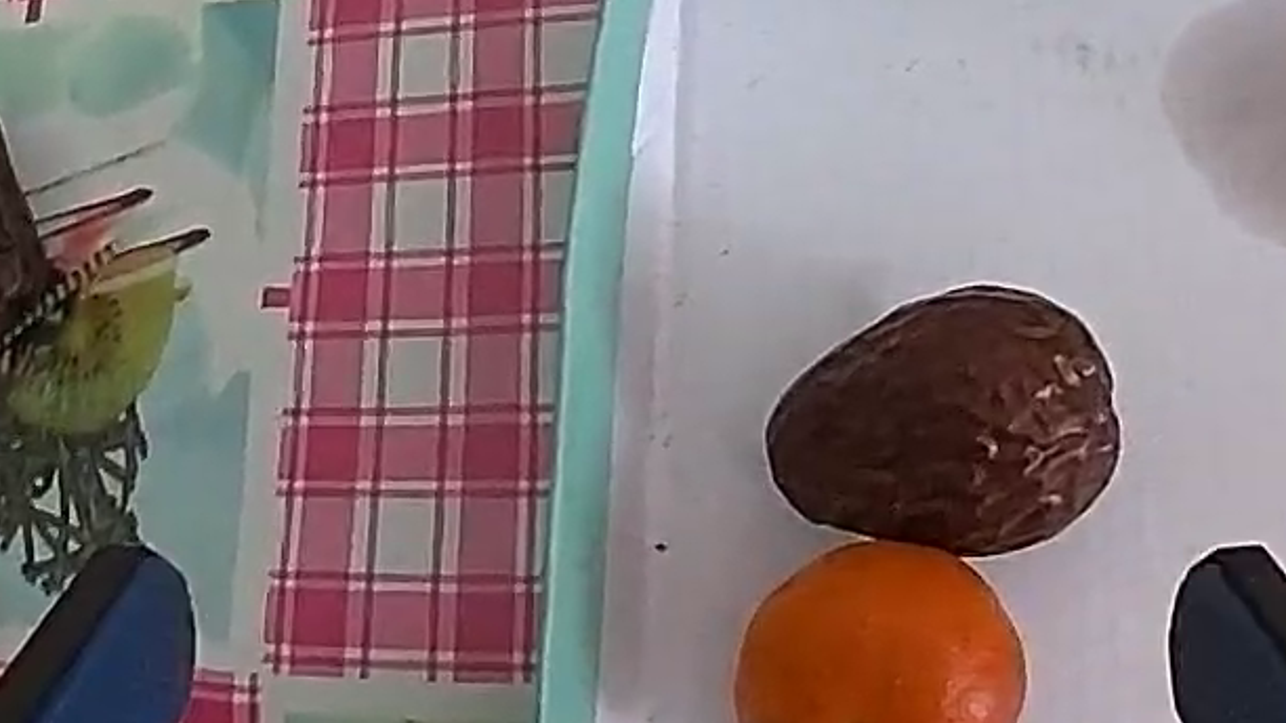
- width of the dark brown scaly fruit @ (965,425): 4 cm.
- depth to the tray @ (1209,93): 19 cm.
